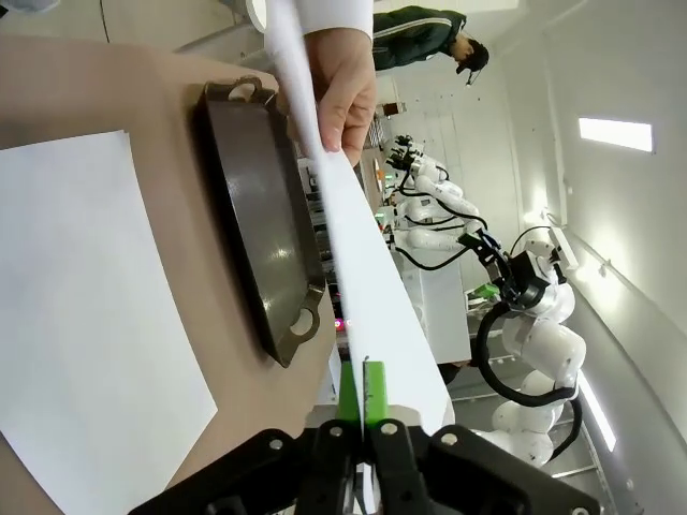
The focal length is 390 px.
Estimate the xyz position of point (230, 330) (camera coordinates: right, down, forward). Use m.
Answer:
(-0.144, 0.066, 0.450)

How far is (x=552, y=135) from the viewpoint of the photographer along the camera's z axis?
3.778m

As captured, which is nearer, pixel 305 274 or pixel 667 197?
pixel 305 274

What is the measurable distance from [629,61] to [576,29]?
2.831 feet

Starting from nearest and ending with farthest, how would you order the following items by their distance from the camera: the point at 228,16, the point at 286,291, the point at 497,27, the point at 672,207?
1. the point at 286,291
2. the point at 672,207
3. the point at 228,16
4. the point at 497,27

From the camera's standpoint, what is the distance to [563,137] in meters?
3.555

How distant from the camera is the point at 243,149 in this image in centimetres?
53.7

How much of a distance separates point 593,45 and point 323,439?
3891 millimetres

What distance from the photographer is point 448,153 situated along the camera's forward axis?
4.880 m

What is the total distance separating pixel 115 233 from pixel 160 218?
0.227 feet

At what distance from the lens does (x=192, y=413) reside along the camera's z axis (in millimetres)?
348

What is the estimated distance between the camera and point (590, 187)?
3.218m

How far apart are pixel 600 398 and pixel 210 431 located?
417.7cm

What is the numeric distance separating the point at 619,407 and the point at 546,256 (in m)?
3.530

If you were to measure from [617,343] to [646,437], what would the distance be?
946 millimetres

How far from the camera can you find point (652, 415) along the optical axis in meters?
2.425

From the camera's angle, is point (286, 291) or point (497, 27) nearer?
point (286, 291)

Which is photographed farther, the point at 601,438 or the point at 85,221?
the point at 601,438

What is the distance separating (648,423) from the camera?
2454 millimetres

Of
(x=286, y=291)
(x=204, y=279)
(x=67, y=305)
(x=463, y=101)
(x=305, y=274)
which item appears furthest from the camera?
(x=463, y=101)

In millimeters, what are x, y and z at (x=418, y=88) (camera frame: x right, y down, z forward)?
(915, -2514, 4715)

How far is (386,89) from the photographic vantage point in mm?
4738

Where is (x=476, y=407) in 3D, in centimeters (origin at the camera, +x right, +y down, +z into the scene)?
(148.5, 154.0, 421.3)
